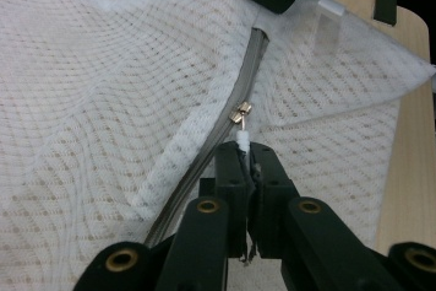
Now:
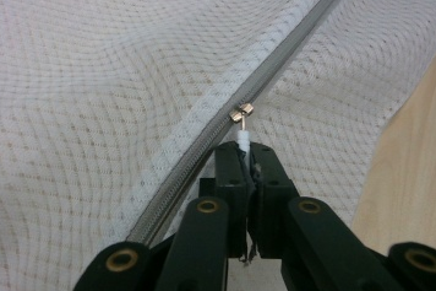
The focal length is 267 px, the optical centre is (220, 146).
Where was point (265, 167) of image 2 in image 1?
on the gripper
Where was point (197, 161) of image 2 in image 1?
moved
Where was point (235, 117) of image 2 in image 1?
moved
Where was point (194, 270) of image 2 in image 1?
on the gripper
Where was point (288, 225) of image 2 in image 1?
on the gripper
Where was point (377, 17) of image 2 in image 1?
hidden
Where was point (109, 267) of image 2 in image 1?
on the gripper
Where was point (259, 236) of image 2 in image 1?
on the gripper
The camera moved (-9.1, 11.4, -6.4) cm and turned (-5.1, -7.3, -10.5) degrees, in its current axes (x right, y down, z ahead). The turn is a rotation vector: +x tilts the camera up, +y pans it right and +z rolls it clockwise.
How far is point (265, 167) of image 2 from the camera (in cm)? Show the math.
Same point in image 1: it moves with the camera, so can't triangulate
Depth by eye ≈ 8.4 cm
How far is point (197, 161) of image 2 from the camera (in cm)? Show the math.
Same point in image 1: it moved, so can't triangulate
Depth by eye ≈ 10.6 cm
